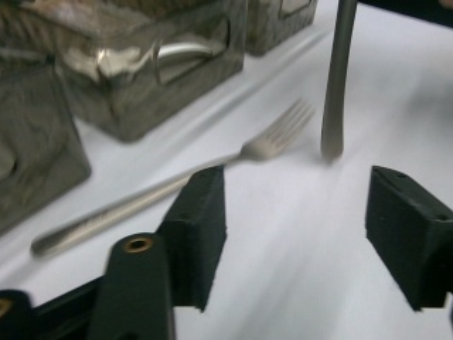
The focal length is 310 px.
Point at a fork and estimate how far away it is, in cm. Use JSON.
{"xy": [265, 146], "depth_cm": 22.9}
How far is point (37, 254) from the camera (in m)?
0.151
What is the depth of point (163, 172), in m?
0.202
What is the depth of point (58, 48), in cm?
18.2
